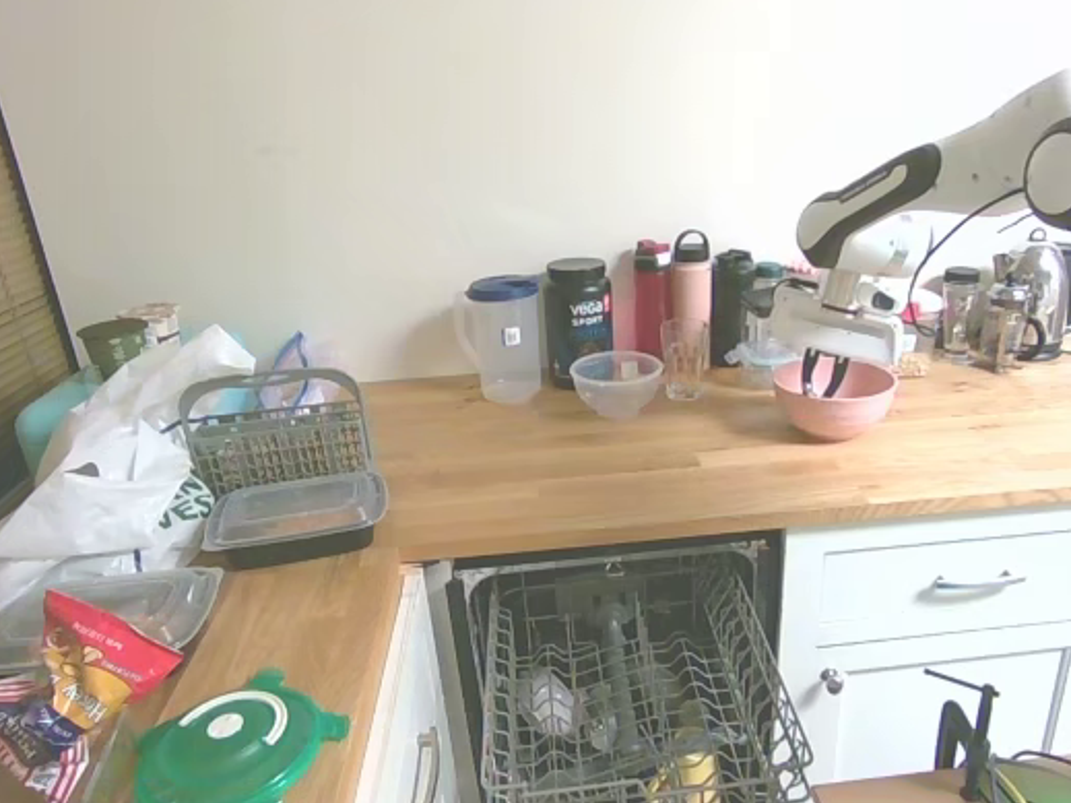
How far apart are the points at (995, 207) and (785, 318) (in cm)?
39.0
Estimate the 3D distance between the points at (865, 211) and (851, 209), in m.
0.03
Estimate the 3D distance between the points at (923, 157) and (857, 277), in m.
0.28
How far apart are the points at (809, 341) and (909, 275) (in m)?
0.18
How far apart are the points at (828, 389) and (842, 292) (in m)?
0.15
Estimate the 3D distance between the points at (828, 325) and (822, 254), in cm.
18.0
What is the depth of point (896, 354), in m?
1.18
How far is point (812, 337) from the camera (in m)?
1.23
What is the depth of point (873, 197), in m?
0.97
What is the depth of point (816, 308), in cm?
122.4
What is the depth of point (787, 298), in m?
1.24
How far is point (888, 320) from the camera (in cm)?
117.5
